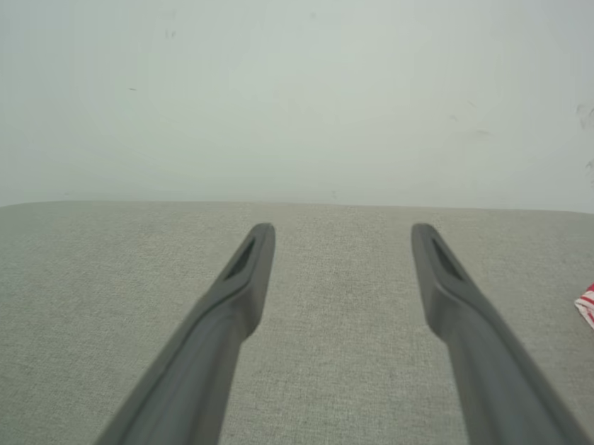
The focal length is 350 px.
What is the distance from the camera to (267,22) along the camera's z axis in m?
0.571

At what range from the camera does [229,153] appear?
711mm

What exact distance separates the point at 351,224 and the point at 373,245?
0.061 m

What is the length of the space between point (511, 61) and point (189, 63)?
552mm

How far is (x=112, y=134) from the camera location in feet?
2.504

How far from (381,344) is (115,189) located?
0.753m

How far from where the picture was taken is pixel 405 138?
1.981ft

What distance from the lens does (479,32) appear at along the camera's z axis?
0.493 metres

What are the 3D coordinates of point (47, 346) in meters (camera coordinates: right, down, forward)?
(-0.221, 0.110, 0.330)

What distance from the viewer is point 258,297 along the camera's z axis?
0.294 feet

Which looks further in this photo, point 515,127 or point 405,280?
point 515,127

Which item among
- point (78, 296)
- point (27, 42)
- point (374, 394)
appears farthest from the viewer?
point (27, 42)

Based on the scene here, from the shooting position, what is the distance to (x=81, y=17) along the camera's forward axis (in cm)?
65.2

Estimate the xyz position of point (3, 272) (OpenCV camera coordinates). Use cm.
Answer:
(-35.1, 5.9, 44.8)

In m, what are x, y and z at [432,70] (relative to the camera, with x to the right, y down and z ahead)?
(0.222, -0.252, 0.537)

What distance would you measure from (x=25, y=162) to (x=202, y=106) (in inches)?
19.82

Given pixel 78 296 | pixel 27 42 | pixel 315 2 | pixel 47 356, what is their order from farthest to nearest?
pixel 27 42 → pixel 315 2 → pixel 78 296 → pixel 47 356

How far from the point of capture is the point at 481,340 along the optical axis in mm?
65

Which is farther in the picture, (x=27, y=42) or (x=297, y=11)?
(x=27, y=42)

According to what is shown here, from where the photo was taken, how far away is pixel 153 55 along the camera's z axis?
2.138 ft

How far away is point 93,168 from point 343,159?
0.567m

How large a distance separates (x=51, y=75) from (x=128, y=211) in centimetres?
38.7

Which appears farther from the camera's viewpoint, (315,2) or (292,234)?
(315,2)
